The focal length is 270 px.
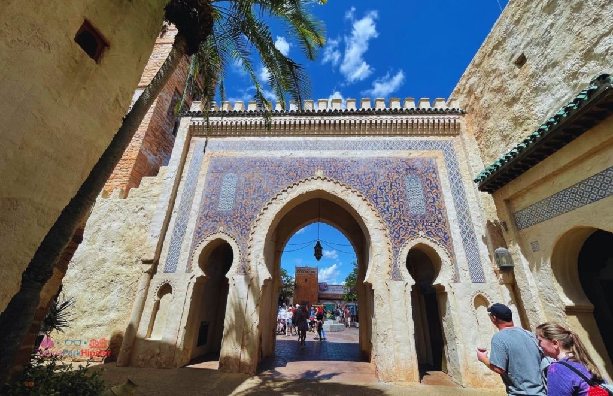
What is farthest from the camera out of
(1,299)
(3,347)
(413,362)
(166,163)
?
(166,163)

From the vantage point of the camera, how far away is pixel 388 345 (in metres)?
5.23

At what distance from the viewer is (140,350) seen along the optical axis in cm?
541

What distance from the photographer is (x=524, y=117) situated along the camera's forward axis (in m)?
5.25

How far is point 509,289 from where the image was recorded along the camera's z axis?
527 centimetres

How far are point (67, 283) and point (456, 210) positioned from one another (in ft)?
29.8

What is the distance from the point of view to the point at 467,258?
5.73 meters

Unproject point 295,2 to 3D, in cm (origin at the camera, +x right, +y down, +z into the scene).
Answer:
(-19, -335, 458)

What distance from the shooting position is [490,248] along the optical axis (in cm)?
570

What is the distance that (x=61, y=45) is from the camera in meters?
1.91

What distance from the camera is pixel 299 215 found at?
841 cm

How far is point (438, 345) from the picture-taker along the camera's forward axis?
6.40m

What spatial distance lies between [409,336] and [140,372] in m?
5.17

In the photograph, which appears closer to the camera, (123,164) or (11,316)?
(11,316)

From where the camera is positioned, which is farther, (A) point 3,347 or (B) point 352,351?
(B) point 352,351

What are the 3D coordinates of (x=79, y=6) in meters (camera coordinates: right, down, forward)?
(-1.72, -1.45, 2.02)

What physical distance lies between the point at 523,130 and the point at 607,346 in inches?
149

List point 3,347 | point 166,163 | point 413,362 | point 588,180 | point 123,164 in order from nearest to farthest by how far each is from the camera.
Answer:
point 3,347
point 588,180
point 413,362
point 123,164
point 166,163

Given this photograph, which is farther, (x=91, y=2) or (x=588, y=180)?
(x=588, y=180)

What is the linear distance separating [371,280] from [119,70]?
5361 mm

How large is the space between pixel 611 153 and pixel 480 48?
177 inches

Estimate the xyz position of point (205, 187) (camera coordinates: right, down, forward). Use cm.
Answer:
(-259, -28, 686)

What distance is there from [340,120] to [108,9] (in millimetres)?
5566
